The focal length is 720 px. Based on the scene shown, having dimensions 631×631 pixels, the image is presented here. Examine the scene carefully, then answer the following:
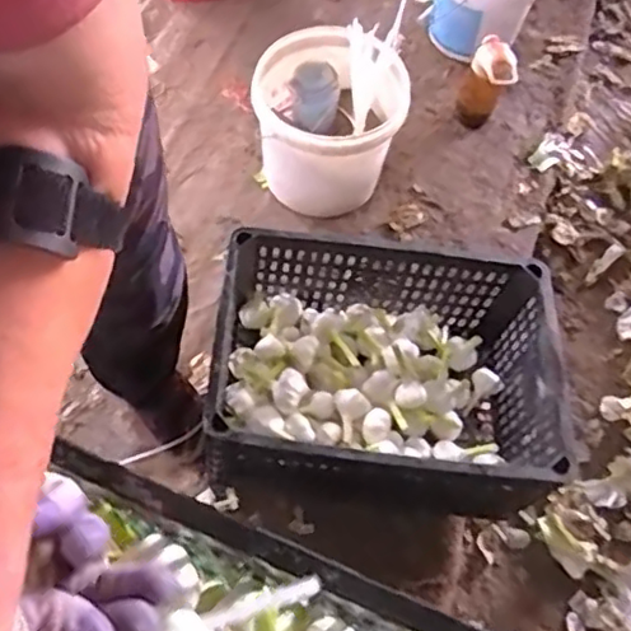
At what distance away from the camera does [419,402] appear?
1045 mm

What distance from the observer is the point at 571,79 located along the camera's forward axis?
1472 mm

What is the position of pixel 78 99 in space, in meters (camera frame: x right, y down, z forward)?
(-0.086, -0.078, 0.245)

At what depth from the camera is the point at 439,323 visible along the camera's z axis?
1.151m

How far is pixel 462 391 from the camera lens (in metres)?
1.088

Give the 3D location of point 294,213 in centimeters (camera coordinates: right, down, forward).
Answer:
(-3.9, -18.5, 125.6)

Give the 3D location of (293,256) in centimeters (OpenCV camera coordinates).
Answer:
(-3.4, -8.9, 102.4)

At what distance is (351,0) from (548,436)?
102.1 cm

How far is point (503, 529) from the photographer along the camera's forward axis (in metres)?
1.156

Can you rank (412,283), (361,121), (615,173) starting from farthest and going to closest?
(615,173), (361,121), (412,283)

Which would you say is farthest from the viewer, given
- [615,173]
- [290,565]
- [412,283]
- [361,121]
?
[615,173]

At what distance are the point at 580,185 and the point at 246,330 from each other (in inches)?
28.83

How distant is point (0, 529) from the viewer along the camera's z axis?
0.839 ft

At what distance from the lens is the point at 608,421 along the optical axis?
1.246m

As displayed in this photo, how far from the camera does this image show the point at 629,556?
3.786ft

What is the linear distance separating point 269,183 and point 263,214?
0.191 feet

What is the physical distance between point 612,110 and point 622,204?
0.227m

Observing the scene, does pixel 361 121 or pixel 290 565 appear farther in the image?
pixel 361 121

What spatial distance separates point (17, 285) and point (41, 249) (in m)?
0.015

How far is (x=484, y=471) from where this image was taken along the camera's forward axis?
2.915 feet

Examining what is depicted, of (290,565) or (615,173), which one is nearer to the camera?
(290,565)

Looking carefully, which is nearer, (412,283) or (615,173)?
(412,283)

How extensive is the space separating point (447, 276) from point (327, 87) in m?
0.374
